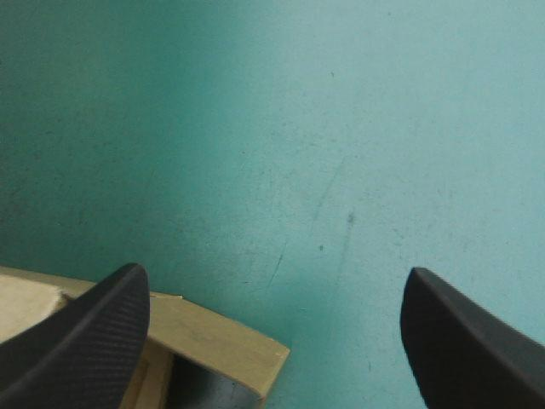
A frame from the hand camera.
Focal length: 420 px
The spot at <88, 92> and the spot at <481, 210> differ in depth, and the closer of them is the spot at <481, 210>.
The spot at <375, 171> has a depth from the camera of 15.3 in.
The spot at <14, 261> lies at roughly 15.4 in from the camera.
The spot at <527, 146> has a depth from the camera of 15.1 in.
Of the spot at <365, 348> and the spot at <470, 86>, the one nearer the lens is the spot at <365, 348>.
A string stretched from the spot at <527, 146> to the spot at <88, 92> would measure 16.7 in.
